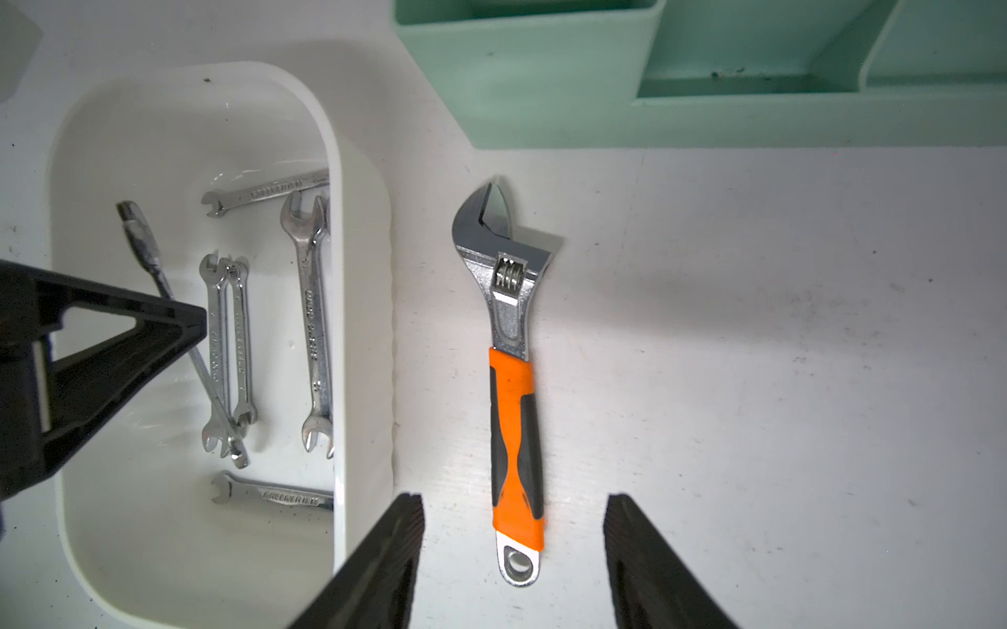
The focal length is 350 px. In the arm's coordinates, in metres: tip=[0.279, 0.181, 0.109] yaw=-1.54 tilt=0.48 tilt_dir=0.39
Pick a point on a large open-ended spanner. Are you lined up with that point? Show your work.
Large open-ended spanner: pixel (505, 265)
Going straight down, the gripper lands at: (536, 411)
Gap right in the picture ≈ -0.017 m
Gap up in the picture ≈ 0.073 m
Picture right, in the arm's axes = (cos(yaw), sin(yaw)) = (cos(-1.54), sin(-1.54)) = (0.031, -1.000)
Picture up, in the arm's axes = (-sin(yaw), cos(yaw)) = (1.000, 0.031)
Move = gap right × picture right + gap up × picture up = -0.017 × (0.031, -1.000) + 0.073 × (1.000, 0.031) = (0.072, 0.019) m
New position = tip + move = (0.279, 0.181) + (0.072, 0.019) = (0.351, 0.200) m
Distance to move = √(0.072² + 0.019²) = 0.074 m
Lined up (within 0.02 m)? 0.074 ≥ 0.02, so no
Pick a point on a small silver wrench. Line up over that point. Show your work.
Small silver wrench: pixel (306, 230)
Going straight down, the gripper lands at: (536, 411)
Gap right in the picture ≈ -0.141 m
Gap up in the picture ≈ 0.095 m
Picture right, in the arm's axes = (cos(yaw), sin(yaw)) = (cos(-1.54), sin(-1.54)) = (0.031, -1.000)
Picture up, in the arm's axes = (-sin(yaw), cos(yaw)) = (1.000, 0.031)
Move = gap right × picture right + gap up × picture up = -0.141 × (0.031, -1.000) + 0.095 × (1.000, 0.031) = (0.091, 0.144) m
New position = tip + move = (0.279, 0.181) + (0.091, 0.144) = (0.370, 0.325) m
Distance to move = √(0.091² + 0.144²) = 0.170 m
Lined up to begin with (within 0.02 m)? 0.170 ≥ 0.02, so no
